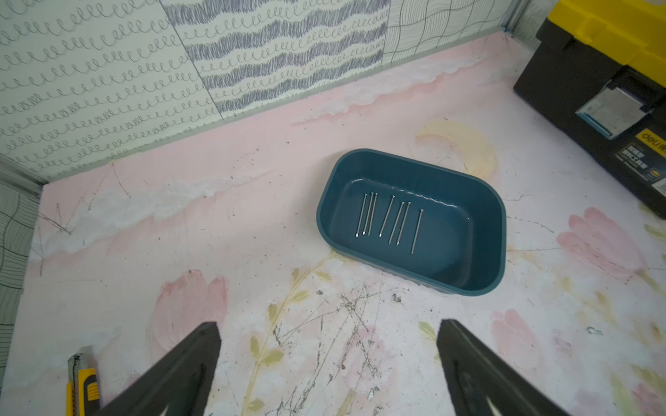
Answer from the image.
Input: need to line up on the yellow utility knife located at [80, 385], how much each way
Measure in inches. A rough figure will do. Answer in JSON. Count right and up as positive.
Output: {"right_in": -12, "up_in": -9}
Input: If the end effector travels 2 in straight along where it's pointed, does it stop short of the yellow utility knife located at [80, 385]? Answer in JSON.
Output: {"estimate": true}
